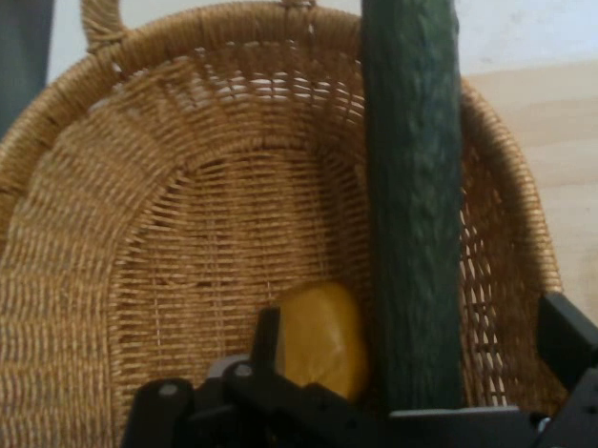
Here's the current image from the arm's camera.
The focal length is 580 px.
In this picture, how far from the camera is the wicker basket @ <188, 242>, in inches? 12.6 inches
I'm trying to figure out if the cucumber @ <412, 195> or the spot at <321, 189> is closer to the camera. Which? The cucumber @ <412, 195>
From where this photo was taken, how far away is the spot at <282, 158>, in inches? 12.7 inches
